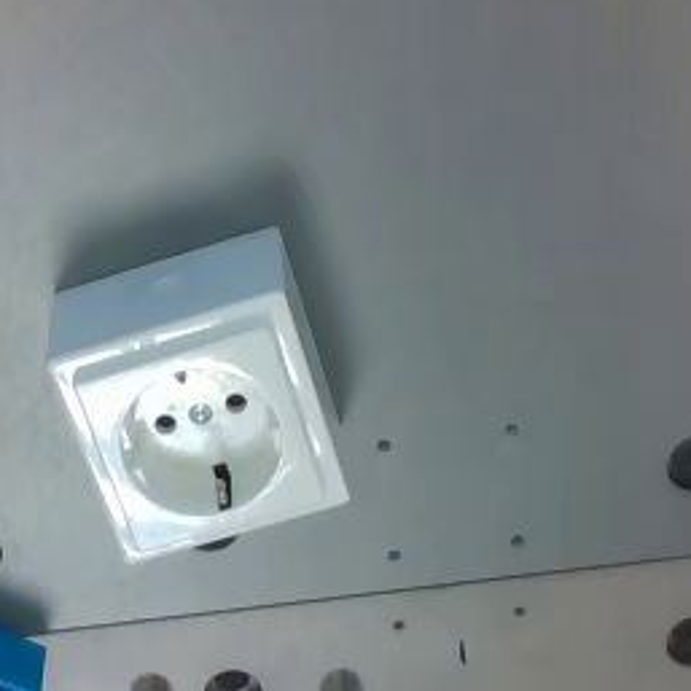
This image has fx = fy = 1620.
I'd like the distance from the camera to the white socket @ (184,361). Reply in plain English. Answer: The camera is 39.0 centimetres from the white socket @ (184,361).
gripper aperture needed for the white socket @ (184,361)? Reply in plain English. Answer: It measures about 6.2 centimetres.
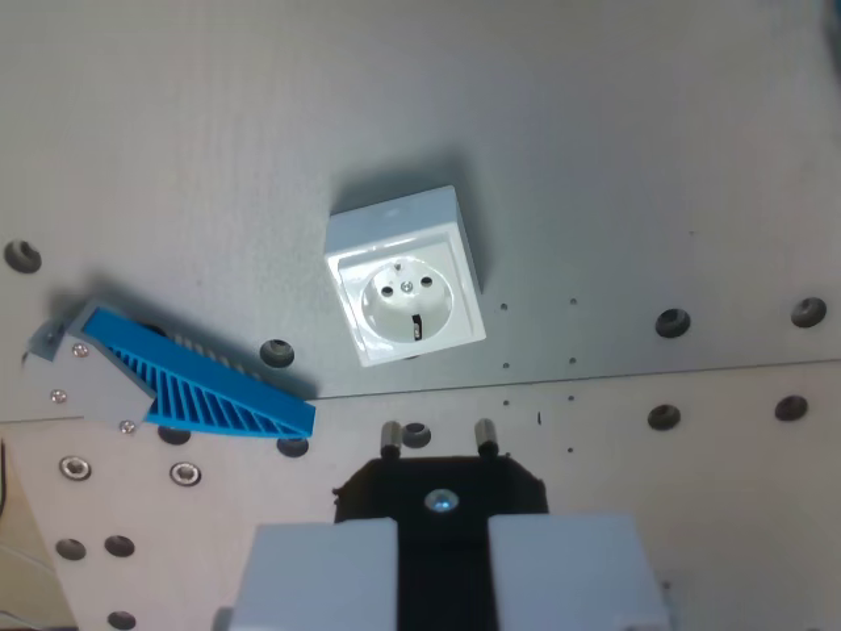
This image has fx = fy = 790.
I'd like the distance from the camera to the white socket @ (398,255). Reply in plain English. Answer: The camera is 34.4 centimetres from the white socket @ (398,255).
